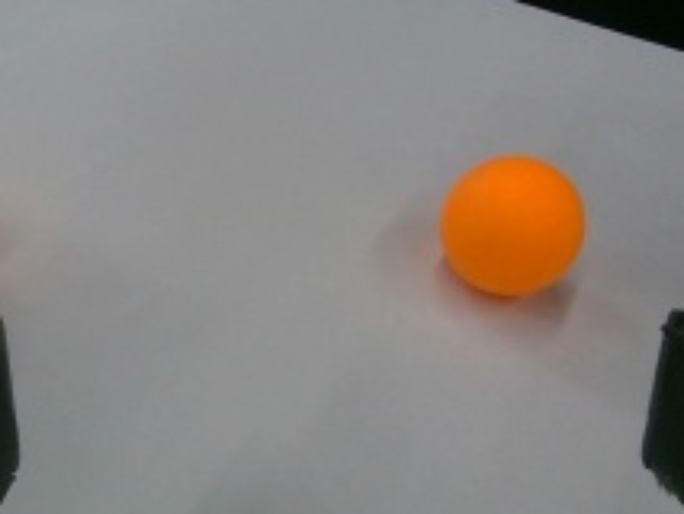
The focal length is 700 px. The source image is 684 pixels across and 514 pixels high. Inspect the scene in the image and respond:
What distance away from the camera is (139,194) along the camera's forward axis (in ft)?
0.741

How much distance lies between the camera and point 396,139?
28.0 centimetres

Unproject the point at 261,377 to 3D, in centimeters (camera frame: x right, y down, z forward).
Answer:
(-2.1, 3.1, 17.8)

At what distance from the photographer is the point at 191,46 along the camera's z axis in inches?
12.27

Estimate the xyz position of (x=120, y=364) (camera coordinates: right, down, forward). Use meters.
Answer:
(-0.057, 0.028, 0.172)

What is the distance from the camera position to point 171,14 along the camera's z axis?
1.093ft

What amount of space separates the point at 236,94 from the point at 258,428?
16.2 centimetres

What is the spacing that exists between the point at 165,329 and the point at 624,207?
176mm

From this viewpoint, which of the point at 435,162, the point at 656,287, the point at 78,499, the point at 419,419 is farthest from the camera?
the point at 435,162

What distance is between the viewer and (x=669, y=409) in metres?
0.085

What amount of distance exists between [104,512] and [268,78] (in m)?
0.206

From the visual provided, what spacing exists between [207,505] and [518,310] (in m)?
0.113

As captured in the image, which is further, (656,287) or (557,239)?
(656,287)

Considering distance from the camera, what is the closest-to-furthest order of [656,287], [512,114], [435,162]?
1. [656,287]
2. [435,162]
3. [512,114]

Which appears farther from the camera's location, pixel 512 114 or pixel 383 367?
pixel 512 114

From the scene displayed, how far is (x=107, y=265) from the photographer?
0.650 ft

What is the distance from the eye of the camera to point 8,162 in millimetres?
227

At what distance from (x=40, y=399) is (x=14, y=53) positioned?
18.4 cm

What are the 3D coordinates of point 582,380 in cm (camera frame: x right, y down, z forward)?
(6.6, 3.4, 19.9)

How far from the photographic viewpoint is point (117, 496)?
0.145 m

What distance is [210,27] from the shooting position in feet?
1.081

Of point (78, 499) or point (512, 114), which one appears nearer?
point (78, 499)

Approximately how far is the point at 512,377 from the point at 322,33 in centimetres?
21.1
